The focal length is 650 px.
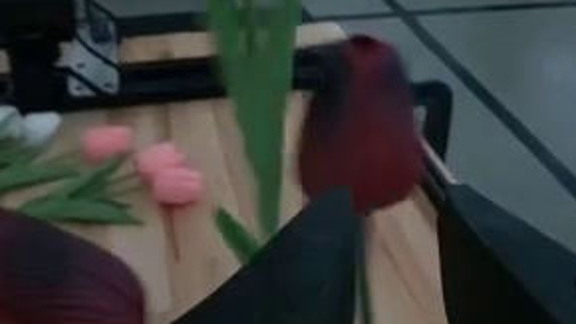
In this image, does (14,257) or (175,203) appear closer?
(14,257)

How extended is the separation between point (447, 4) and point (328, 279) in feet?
10.61

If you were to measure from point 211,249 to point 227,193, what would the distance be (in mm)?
75

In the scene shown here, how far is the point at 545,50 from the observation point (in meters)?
2.74

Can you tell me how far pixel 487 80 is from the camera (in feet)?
8.25

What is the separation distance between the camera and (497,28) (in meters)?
2.90

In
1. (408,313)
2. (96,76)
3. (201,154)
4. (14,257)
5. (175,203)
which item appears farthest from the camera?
(96,76)

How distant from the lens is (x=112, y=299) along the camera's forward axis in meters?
0.13

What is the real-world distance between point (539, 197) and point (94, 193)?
1644mm

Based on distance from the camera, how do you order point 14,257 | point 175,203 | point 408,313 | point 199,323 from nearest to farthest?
point 199,323
point 14,257
point 408,313
point 175,203

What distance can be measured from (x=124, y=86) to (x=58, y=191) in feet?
0.60

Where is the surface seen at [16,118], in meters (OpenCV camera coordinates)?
(-0.277, -0.046, 0.685)

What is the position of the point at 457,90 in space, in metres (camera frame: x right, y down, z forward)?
(0.661, -0.278, 2.456)

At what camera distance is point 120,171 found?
0.64m

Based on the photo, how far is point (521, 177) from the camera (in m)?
2.03

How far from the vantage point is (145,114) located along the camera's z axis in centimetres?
72.9

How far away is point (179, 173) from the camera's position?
1.974 ft

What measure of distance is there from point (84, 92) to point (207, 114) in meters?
0.14

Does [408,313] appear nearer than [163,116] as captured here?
Yes

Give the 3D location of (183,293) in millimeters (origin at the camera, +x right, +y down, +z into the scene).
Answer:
(-80, 101, 525)

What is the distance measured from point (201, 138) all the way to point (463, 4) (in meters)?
2.71

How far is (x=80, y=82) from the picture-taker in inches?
28.72
